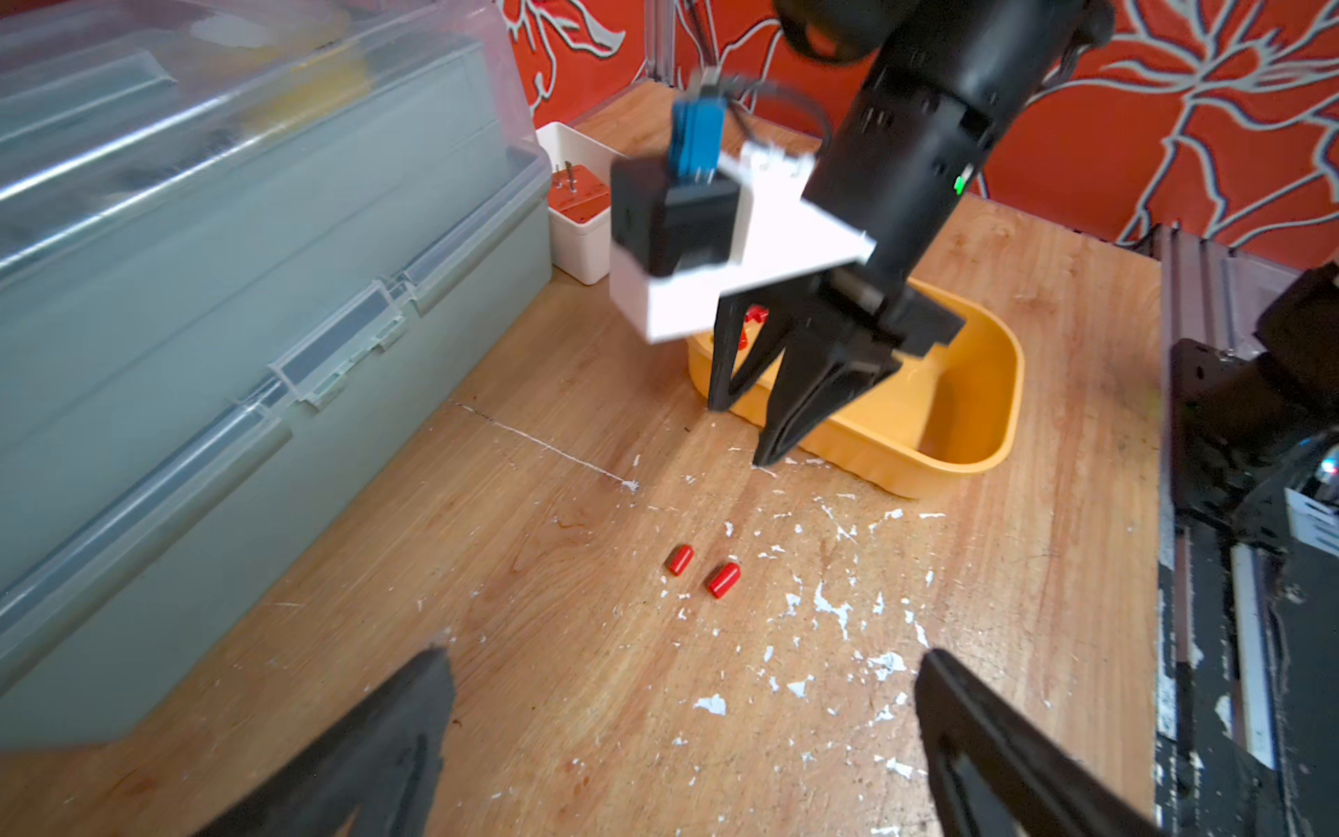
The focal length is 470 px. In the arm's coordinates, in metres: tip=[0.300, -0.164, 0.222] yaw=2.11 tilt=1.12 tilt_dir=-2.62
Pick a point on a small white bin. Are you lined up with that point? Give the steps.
Small white bin: at (580, 240)
Where the gripper would land, going straight down: (666, 743)
Offset right in the image ≈ -0.078 m
Offset up in the image ≈ 0.338 m
Image right, in the arm's axes = (cos(yaw), sin(yaw)) = (cos(2.11), sin(2.11)) = (-0.513, 0.858)
Image up, in the arm's axes = (-sin(yaw), cos(yaw)) = (-0.858, -0.513)
Move = offset right × image right + offset up × image up = -0.078 × (-0.513, 0.858) + 0.338 × (-0.858, -0.513) = (-0.250, -0.240) m
Target = tip + move = (0.300, -0.164) + (-0.250, -0.240) = (0.050, -0.404) m
Length of the move = √((-0.250)² + (-0.240)²) = 0.347 m
Lined up (within 0.02 m)? 0.347 ≥ 0.02, so no
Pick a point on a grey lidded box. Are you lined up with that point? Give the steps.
Grey lidded box: at (218, 328)
Where the gripper would land, going straight down: (666, 743)
Offset right in the image ≈ -0.215 m
Offset up in the image ≈ 0.145 m
Image right, in the arm's axes = (cos(yaw), sin(yaw)) = (cos(2.11), sin(2.11)) = (-0.513, 0.858)
Image up, in the arm's axes = (-sin(yaw), cos(yaw)) = (-0.858, -0.513)
Move = offset right × image right + offset up × image up = -0.215 × (-0.513, 0.858) + 0.145 × (-0.858, -0.513) = (-0.014, -0.259) m
Target = tip + move = (0.300, -0.164) + (-0.014, -0.259) = (0.286, -0.423) m
Length of the move = √((-0.014)² + (-0.259)²) = 0.259 m
Lined up (within 0.02 m)? 0.259 ≥ 0.02, so no
